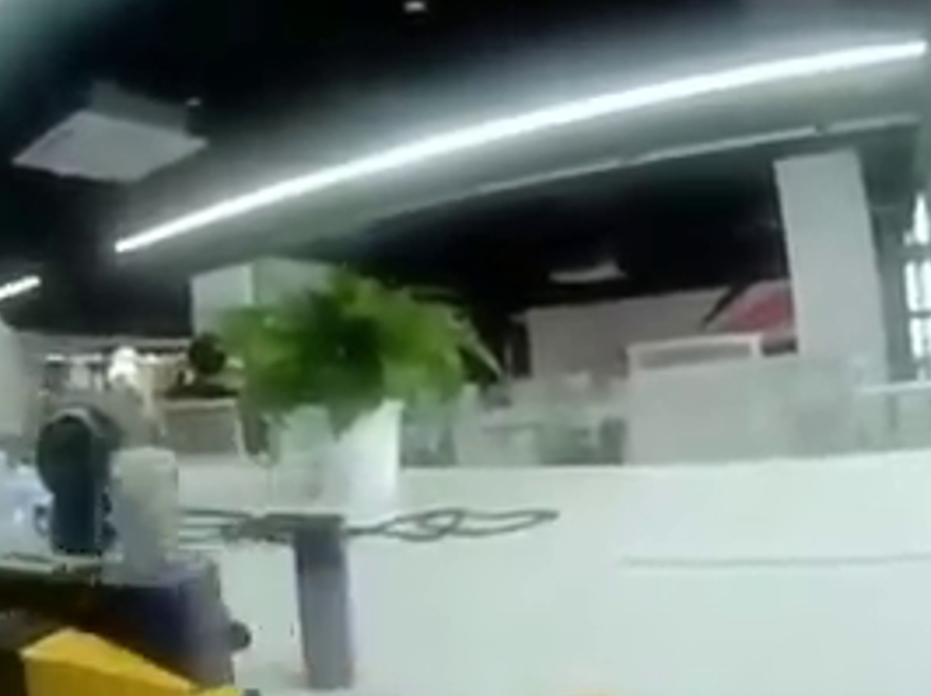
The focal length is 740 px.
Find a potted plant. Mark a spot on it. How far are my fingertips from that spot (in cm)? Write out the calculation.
Where the fingertips would meet: at (499, 653), depth ≈ 12.8 cm
Potted plant: at (344, 351), depth ≈ 95.3 cm
Ahead = object depth - fingertip depth = 95.3 - 12.8 = 82.5 cm
Right of the fingertips ≈ -13.1 cm
Down from the fingertips ≈ -5.4 cm
Straight-line distance = sqrt(ahead^2 + right^2 + down^2) = sqrt(82.5^2 + (-13.1)^2 + (-5.4)^2) = 83.7 cm
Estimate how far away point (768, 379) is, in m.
1.330
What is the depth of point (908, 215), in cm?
454.7
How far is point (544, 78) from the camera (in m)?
3.844
